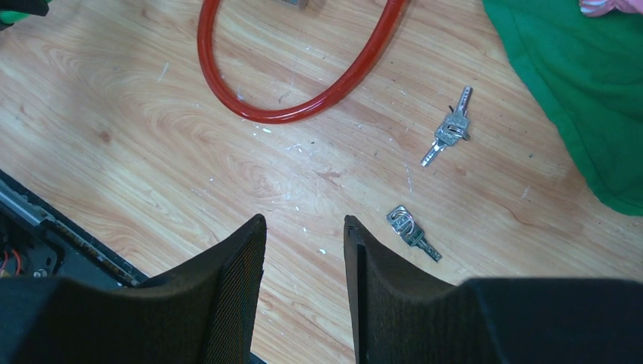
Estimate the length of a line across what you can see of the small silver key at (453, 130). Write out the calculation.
Physical span ≈ 2.4 cm
Edges: (442, 123), (467, 140)
Span in pixels = √((467 - 442)² + (140 - 123)²) = 30 px
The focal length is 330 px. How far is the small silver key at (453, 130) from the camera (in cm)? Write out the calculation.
Depth = focal length · physical span / span in pixels = 330 · 2.4 / 30 = 26.4 cm
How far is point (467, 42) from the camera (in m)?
0.259
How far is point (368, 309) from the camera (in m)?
0.077
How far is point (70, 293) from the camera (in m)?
0.035
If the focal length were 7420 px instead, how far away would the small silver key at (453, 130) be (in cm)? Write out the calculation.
Depth = focal length · physical span / span in pixels = 7420 · 2.4 / 30 = 593.6 cm
